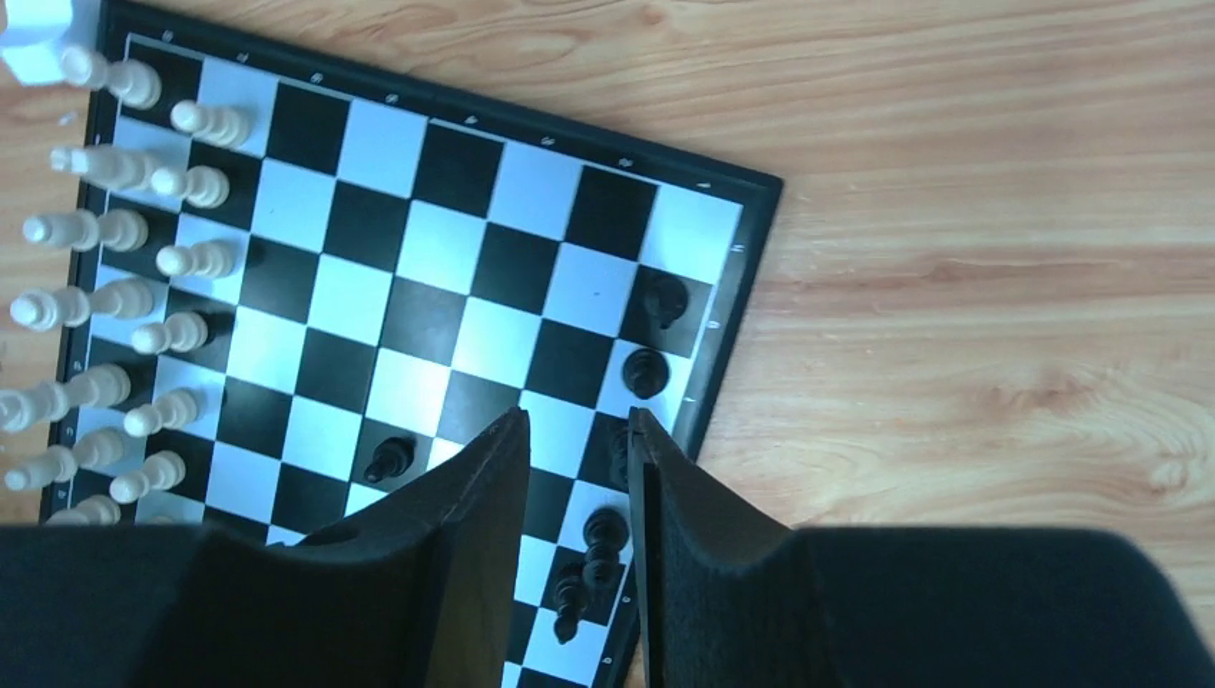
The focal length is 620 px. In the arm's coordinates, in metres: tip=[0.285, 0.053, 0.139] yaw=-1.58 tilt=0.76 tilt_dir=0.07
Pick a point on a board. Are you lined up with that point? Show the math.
Board: pixel (457, 228)
Spot straight below the gripper: (606, 358)
Error right in the image ~ -0.060 m
Error up in the image ~ 0.053 m
Image right, in the arm's axes = (cos(yaw), sin(yaw)) = (cos(-1.58), sin(-1.58)) = (-0.009, -1.000)
Image up, in the arm's axes = (-sin(yaw), cos(yaw)) = (1.000, -0.009)
Move = error right * image right + error up * image up = -0.060 * (-0.009, -1.000) + 0.053 * (1.000, -0.009) = (0.054, 0.060) m
Target = tip + move = (0.285, 0.053) + (0.054, 0.060) = (0.339, 0.113) m
Distance to move = sqrt(0.054**2 + 0.060**2) = 0.081 m
Lined up (within 0.02 m)? 0.081 >= 0.02, so no
